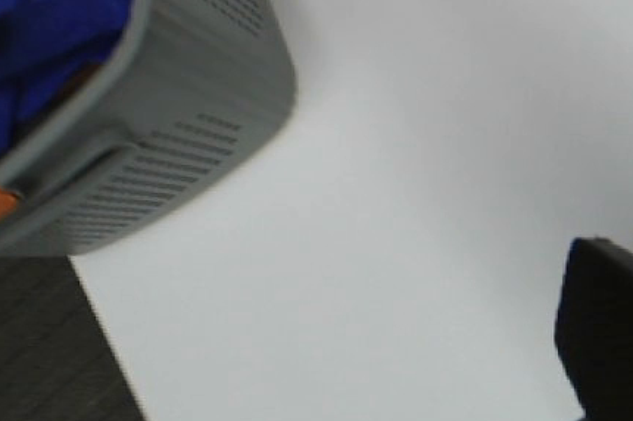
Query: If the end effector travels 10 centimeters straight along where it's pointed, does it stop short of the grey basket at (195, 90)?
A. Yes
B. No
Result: A
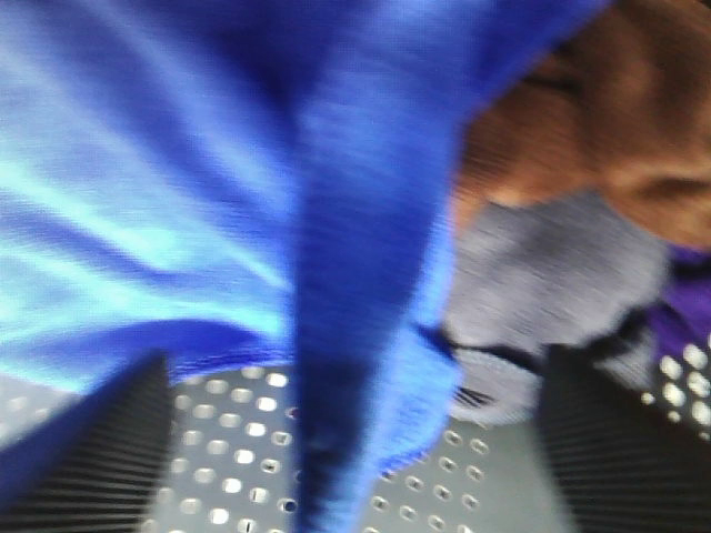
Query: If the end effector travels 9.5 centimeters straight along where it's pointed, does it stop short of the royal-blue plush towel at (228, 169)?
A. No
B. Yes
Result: A
